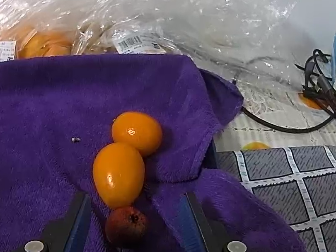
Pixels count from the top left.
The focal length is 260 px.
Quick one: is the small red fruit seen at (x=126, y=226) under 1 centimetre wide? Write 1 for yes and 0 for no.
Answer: 0
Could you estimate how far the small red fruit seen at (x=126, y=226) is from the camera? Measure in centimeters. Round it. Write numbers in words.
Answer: thirteen centimetres
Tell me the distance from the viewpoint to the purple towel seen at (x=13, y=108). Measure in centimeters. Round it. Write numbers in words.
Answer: twenty-three centimetres
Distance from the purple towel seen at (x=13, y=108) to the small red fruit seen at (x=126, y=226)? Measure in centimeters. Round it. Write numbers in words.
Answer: seventeen centimetres
